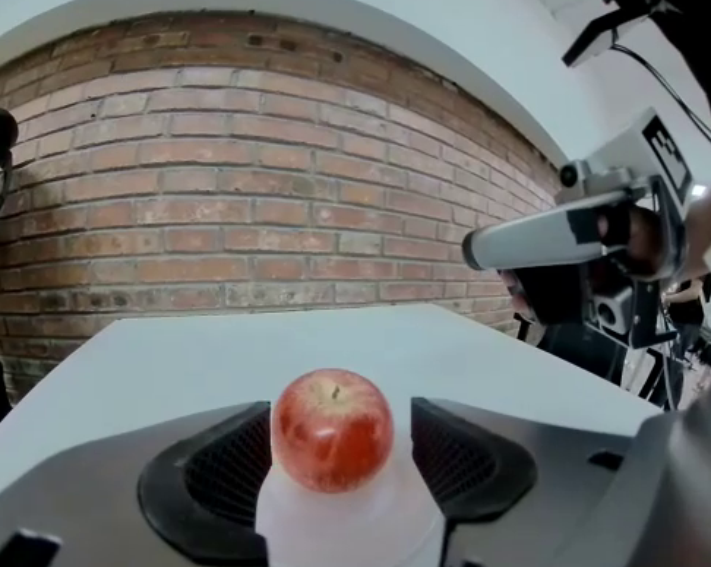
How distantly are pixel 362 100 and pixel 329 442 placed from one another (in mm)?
621

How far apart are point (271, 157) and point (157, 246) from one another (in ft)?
0.92

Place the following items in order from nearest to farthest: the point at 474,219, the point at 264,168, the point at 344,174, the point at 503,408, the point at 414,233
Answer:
the point at 503,408 → the point at 264,168 → the point at 344,174 → the point at 414,233 → the point at 474,219

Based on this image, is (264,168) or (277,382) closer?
(277,382)

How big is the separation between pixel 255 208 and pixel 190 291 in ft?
0.68

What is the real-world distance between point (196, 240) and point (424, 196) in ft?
1.79

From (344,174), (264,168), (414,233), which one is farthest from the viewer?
(414,233)

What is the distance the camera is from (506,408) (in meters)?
0.20

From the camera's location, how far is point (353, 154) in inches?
18.27

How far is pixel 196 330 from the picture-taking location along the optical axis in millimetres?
326

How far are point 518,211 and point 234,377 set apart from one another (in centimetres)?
106.0

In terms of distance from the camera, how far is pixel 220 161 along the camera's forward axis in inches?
14.00

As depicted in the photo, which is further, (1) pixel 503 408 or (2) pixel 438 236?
(2) pixel 438 236

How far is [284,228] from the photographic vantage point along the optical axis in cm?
43.4

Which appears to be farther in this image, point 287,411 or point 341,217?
point 341,217

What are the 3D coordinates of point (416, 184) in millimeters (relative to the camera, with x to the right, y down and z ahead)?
(157, -258, 548)

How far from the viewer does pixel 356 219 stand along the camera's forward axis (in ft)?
1.63

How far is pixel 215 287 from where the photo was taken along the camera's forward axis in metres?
0.39

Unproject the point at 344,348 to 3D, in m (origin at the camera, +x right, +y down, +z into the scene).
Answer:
(-0.017, 0.100, 0.330)

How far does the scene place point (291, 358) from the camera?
0.29 metres

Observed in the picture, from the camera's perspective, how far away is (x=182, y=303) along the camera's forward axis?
0.37 meters

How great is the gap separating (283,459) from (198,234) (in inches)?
16.47

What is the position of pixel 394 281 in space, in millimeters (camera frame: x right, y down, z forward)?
(101, -6, 572)
